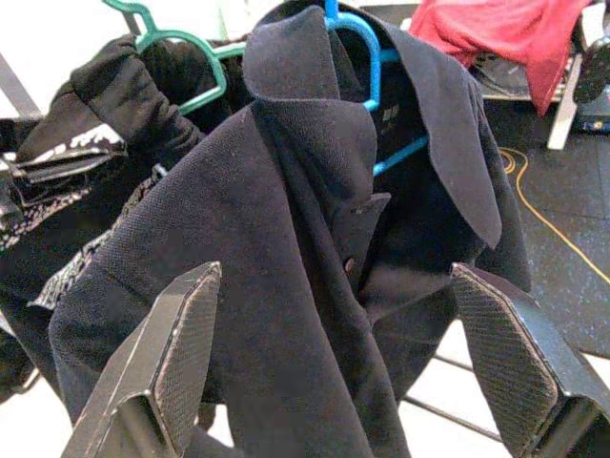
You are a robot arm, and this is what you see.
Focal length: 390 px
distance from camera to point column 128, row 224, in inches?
6.6 inches
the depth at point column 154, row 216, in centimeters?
17.0 centimeters
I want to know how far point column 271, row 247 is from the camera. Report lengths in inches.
7.5 inches
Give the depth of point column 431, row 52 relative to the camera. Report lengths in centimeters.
24.3 centimeters
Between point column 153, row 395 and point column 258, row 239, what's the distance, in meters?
0.122 meters
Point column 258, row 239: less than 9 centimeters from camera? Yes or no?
No
